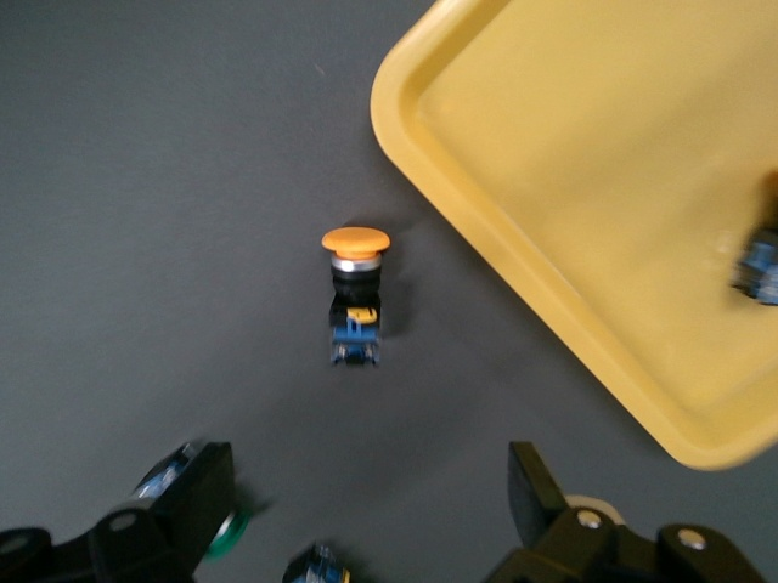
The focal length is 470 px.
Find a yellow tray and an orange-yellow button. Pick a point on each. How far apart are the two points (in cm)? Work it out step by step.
Yellow tray: pixel (592, 139), depth: about 26.7 cm
Orange-yellow button: pixel (349, 242), depth: about 25.4 cm
Difference in the image plane: about 15.0 cm
Depth difference = 26.7 - 25.4 = 1.3 cm
Distance = sqrt(difference in the image plane^2 + depth difference^2) = sqrt(15.0^2 + 1.3^2) = 15.1 cm
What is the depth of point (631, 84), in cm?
25.8
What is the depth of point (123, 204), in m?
0.280
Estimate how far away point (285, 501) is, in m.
0.352
